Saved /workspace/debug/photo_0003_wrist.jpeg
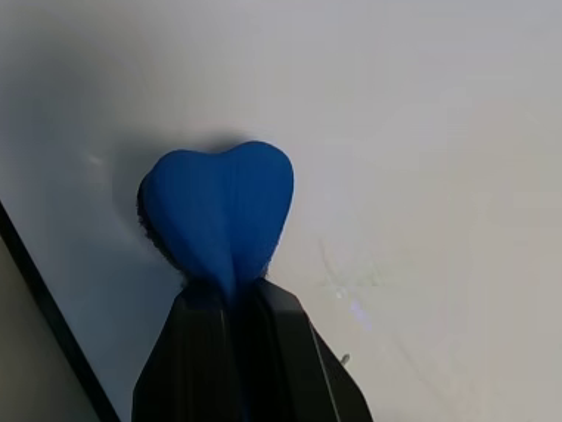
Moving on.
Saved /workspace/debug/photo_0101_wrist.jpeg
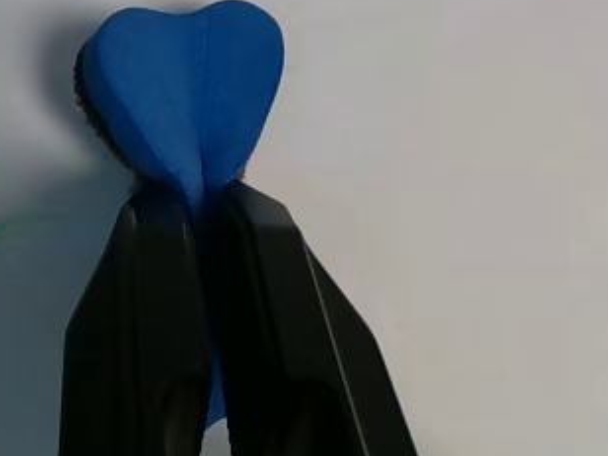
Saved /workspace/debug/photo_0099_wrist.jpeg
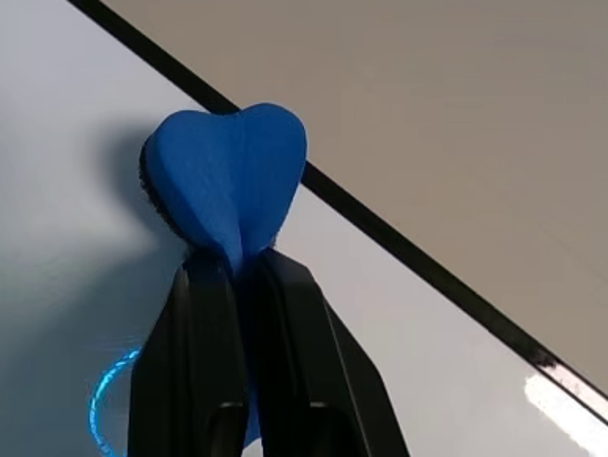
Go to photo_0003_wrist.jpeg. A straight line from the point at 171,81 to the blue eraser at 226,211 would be 4.9 centimeters long.
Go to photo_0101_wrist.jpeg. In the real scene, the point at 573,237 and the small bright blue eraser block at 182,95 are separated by 9.8 centimeters, point to point.
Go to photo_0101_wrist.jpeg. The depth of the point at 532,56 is 18.1 centimeters.
